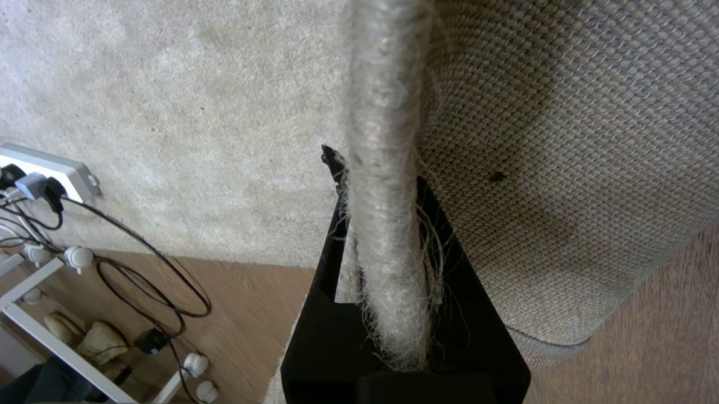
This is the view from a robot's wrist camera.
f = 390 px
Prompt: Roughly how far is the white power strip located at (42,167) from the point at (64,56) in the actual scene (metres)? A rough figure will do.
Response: That's roughly 0.21 metres.

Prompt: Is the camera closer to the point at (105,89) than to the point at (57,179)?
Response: Yes.

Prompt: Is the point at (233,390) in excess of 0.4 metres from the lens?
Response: Yes.

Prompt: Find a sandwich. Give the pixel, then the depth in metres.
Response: I can't tell, because I don't see any sandwich.

